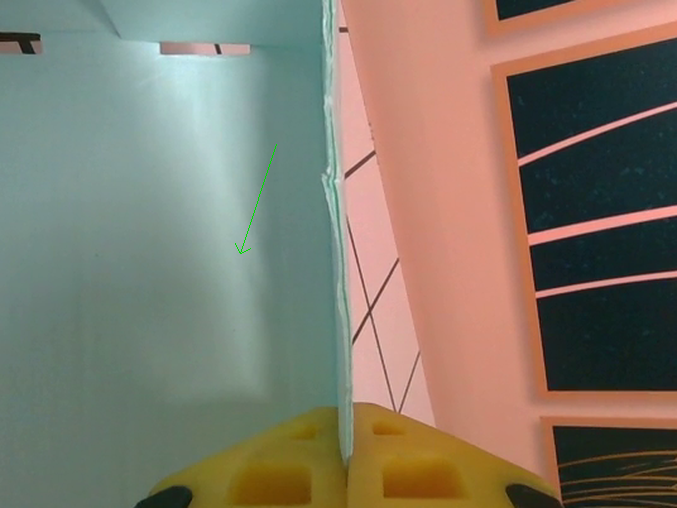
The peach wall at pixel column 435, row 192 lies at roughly 18.0 inches from the camera.
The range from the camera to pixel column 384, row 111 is 17.2 inches.
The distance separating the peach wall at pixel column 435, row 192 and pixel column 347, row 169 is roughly 4.9 inches.
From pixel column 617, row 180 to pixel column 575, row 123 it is 2.3 inches.
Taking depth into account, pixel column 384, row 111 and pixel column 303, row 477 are 15.8 inches apart.
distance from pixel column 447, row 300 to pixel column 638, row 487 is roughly 10.9 inches
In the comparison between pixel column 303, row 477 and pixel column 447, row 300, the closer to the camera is pixel column 303, row 477.
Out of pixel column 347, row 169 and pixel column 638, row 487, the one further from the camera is pixel column 638, row 487.
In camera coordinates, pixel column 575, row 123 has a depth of 15.8 inches.
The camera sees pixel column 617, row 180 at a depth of 16.1 inches.
